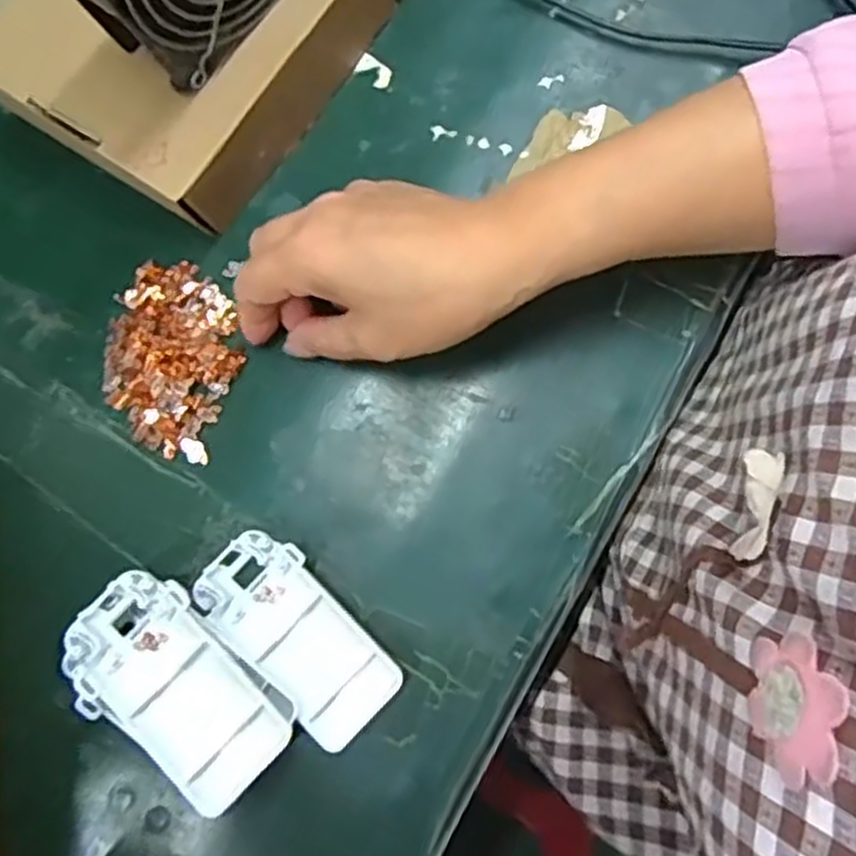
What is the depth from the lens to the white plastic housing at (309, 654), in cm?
34.8
